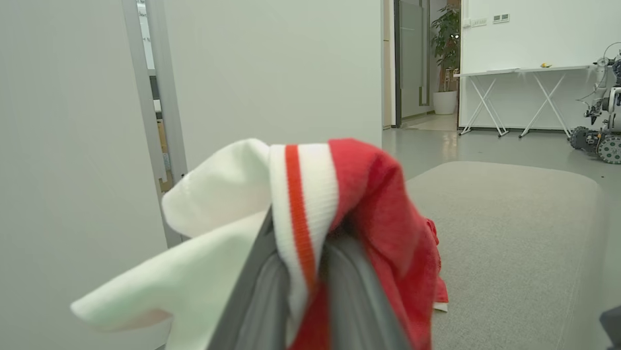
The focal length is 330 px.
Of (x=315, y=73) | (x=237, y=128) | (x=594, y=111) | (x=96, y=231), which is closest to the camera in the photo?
(x=96, y=231)

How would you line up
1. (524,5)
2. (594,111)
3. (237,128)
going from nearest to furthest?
(237,128) → (594,111) → (524,5)

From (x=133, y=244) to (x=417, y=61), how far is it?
190.66 inches

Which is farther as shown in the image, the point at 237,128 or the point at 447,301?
the point at 237,128

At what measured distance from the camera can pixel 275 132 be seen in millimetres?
1008

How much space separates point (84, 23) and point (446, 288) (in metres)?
0.82

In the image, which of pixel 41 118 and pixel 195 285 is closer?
pixel 195 285

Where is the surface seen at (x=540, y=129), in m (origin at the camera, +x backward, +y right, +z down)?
(-3.553, 2.502, -0.498)

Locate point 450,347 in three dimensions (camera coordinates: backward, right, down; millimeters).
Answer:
(-422, 180, 222)

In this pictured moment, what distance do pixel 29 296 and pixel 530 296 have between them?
0.89m

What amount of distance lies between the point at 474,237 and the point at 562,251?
15.8cm

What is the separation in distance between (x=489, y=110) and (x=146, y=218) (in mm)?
4007

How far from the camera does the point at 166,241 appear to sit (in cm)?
78.9

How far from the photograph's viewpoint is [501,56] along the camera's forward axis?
11.326 ft

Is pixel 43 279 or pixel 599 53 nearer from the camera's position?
pixel 43 279

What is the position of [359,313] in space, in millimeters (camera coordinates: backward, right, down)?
(-61, 9, 26)

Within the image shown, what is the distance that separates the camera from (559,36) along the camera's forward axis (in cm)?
300.8

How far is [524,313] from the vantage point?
468 mm

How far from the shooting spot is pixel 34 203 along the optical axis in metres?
0.58

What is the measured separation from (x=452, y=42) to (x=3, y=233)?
200.65 inches

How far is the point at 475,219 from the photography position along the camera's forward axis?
2.450 feet

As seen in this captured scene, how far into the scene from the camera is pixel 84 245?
2.156ft

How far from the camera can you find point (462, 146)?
3376mm
